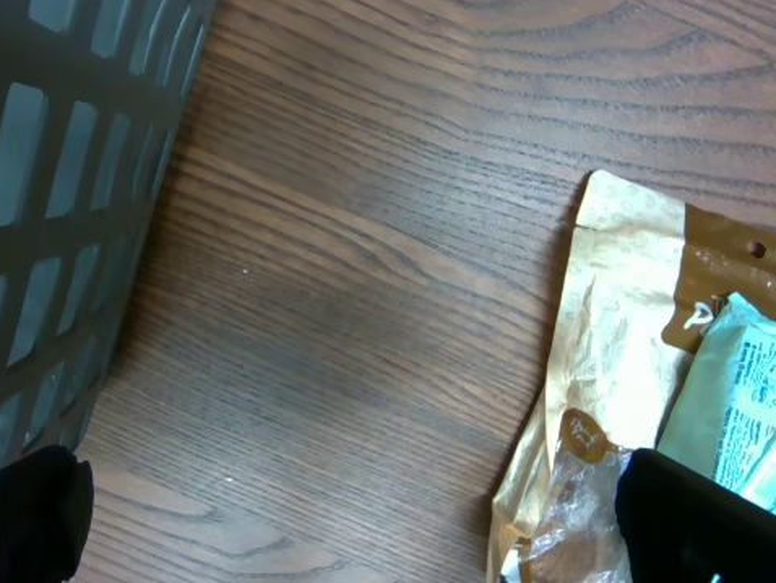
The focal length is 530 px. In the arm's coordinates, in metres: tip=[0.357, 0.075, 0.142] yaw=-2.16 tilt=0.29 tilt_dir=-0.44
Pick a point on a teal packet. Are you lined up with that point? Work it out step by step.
Teal packet: pixel (758, 423)
Where the gripper would land: (349, 313)
Offset right in the picture ≈ 0.152 m
Offset up in the picture ≈ -0.027 m
Picture right, in the arm's axes = (cos(yaw), sin(yaw)) = (cos(-2.16), sin(-2.16)) = (-0.556, -0.831)
Picture up, in the arm's axes = (-sin(yaw), cos(yaw)) = (0.831, -0.556)
Move = offset right * picture right + offset up * picture up = 0.152 * (-0.556, -0.831) + (-0.027) * (0.831, -0.556) = (-0.107, -0.111) m
New position = tip + move = (0.357, 0.075) + (-0.107, -0.111) = (0.250, -0.036) m
Length of the move = sqrt((-0.107)^2 + (-0.111)^2) = 0.154 m
Lined up (within 0.02 m)? 0.154 >= 0.02, so no
